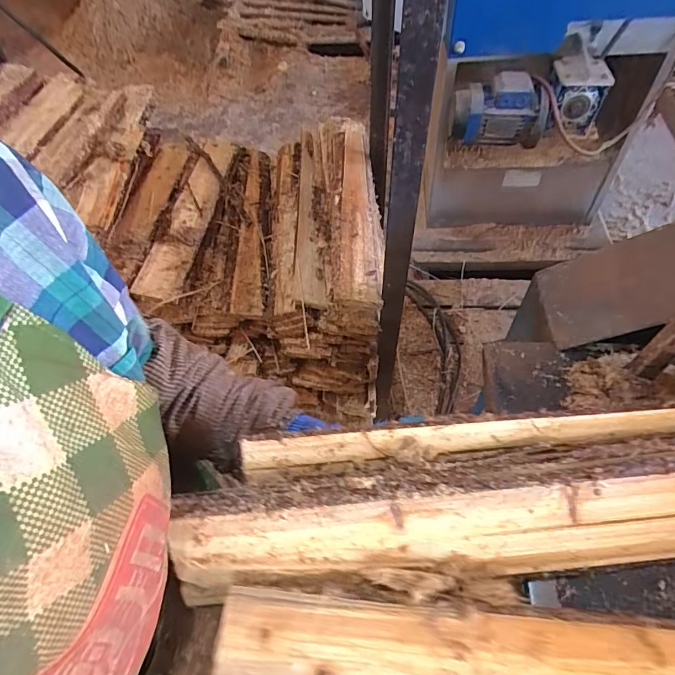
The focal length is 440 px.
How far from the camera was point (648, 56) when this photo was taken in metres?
1.104

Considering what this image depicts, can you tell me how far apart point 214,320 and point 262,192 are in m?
0.363

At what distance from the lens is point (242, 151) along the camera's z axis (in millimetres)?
1096

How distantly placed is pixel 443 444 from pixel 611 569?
0.594 ft

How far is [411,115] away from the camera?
0.465 m

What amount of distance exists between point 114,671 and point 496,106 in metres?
1.267

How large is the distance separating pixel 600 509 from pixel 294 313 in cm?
55.0

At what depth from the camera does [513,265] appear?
1.629 metres

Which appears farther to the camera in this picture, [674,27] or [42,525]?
[674,27]

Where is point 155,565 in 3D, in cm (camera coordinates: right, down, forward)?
(-11.4, 14.4, 27.5)

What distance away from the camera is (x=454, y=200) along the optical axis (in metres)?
1.636

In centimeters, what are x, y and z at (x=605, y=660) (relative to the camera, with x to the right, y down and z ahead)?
(19.4, 23.4, 31.7)

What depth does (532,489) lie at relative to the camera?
338mm

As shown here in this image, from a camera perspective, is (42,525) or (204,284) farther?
(204,284)

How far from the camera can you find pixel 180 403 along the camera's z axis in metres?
0.399

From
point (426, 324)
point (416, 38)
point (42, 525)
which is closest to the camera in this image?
point (42, 525)

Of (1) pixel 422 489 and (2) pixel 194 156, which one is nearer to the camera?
(1) pixel 422 489

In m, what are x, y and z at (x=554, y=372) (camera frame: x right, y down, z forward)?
(0.245, 0.040, 0.495)

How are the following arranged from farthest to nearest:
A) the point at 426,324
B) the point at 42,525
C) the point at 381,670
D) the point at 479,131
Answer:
1. the point at 426,324
2. the point at 479,131
3. the point at 381,670
4. the point at 42,525

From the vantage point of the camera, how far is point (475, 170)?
59.09 inches

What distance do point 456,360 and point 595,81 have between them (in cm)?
82.6

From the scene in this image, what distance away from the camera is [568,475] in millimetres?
342

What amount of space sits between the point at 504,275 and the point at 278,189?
1021 mm
